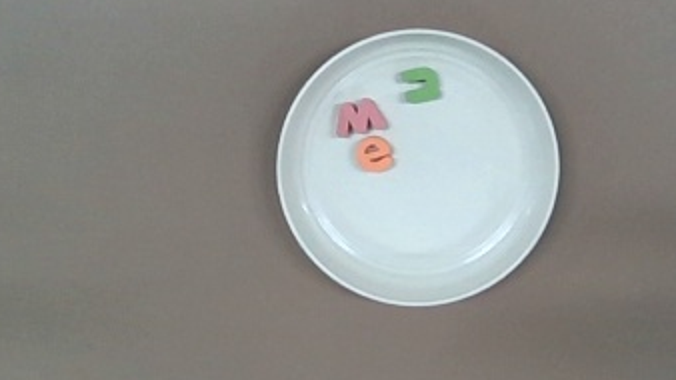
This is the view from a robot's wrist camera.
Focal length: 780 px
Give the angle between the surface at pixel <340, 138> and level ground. 5°.
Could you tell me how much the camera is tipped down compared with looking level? 76°.
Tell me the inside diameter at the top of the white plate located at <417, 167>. 7 inches.
